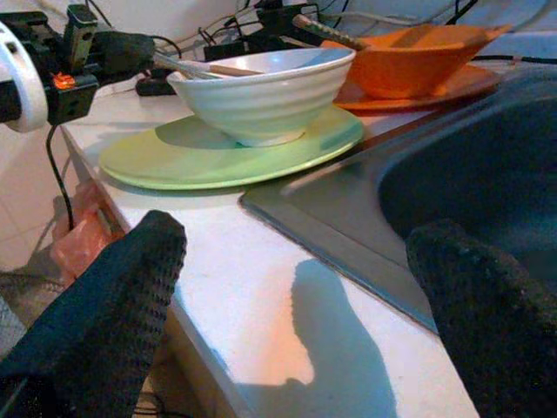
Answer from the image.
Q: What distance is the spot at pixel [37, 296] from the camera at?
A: The camera's distance to the spot at pixel [37, 296] comes out to 75.2 centimetres.
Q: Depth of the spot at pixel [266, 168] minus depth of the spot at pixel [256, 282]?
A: Along the depth axis, the spot at pixel [266, 168] lies beyond the spot at pixel [256, 282] by 9.3 centimetres.
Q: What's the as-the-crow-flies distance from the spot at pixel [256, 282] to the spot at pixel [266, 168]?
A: The Euclidean distance from the spot at pixel [256, 282] to the spot at pixel [266, 168] measures 11.3 centimetres.
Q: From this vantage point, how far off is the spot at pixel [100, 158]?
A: The distance from the camera to the spot at pixel [100, 158] is 30.3 centimetres.
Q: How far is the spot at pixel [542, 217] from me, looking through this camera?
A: The distance from the camera to the spot at pixel [542, 217] is 39.6 centimetres.
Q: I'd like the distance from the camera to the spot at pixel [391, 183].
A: The distance between the lens and the spot at pixel [391, 183] is 26.0 centimetres.
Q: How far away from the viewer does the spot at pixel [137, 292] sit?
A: The range from the camera to the spot at pixel [137, 292] is 7.1 centimetres.
